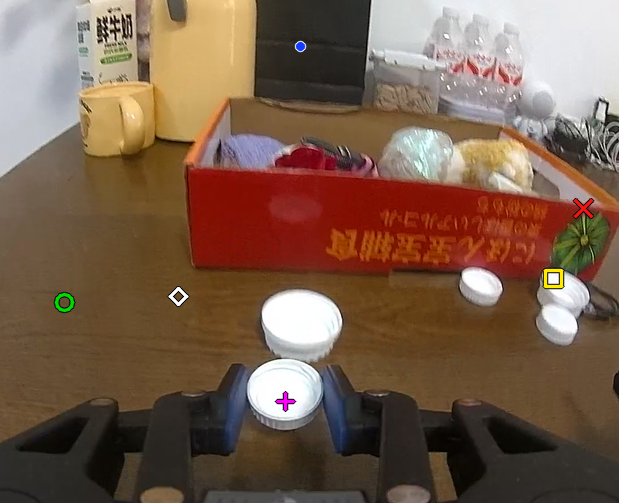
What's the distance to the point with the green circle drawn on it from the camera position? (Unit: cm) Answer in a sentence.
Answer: Seen from the camera, the point with the green circle drawn on it lies at a depth of 23.0 cm.
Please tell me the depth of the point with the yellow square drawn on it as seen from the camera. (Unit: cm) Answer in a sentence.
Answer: The point with the yellow square drawn on it appears at a camera distance of 27.1 cm.
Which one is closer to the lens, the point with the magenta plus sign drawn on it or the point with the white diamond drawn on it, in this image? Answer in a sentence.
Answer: Comparing the point with the magenta plus sign drawn on it with the point with the white diamond drawn on it, the nearer to the camera is the point with the magenta plus sign drawn on it.
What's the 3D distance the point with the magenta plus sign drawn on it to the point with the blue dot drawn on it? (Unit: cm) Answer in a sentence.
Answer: The Euclidean distance from the point with the magenta plus sign drawn on it to the point with the blue dot drawn on it measures 57.7 cm.
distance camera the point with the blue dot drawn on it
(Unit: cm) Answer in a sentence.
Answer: From the viewpoint of this photo, the point with the blue dot drawn on it is 59.0 cm away.
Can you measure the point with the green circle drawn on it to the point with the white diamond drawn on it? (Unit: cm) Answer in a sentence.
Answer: The direct distance between the point with the green circle drawn on it and the point with the white diamond drawn on it works out to 7.5 cm.
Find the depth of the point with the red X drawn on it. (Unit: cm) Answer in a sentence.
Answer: Measured from the camera, the point with the red X drawn on it is 26.2 cm away.
